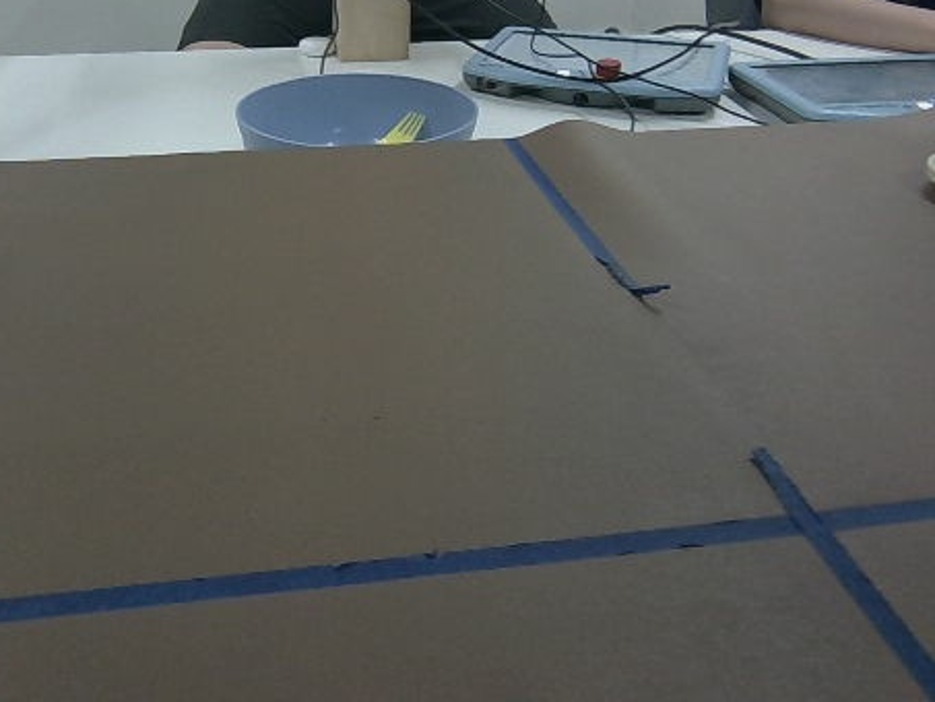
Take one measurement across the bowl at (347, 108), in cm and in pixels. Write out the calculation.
Physical size ≈ 19.7 cm
Edges: (236, 114), (475, 103)
Size in the image = √((475 − 236)² + (114 − 103)²) = 239 px
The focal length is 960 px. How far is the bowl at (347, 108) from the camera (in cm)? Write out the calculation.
Distance from the camera = focal length × physical size ÷ size in the image = 960 × 19.7 ÷ 239 = 79.1 cm
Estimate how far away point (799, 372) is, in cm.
42.4
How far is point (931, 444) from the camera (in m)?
0.378
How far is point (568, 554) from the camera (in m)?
0.325
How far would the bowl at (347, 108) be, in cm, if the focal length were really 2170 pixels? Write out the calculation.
Distance from the camera = focal length × physical size ÷ size in the image = 2170 × 19.7 ÷ 239 = 178.9 cm
